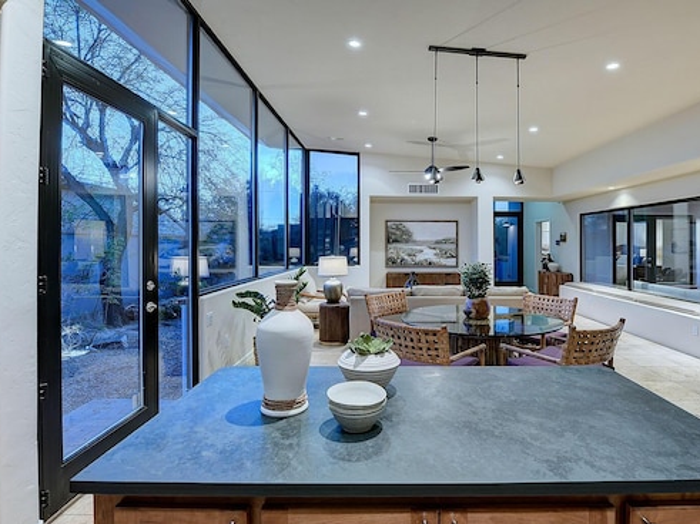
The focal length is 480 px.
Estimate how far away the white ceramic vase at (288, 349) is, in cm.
138.6
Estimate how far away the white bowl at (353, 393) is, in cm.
133.6
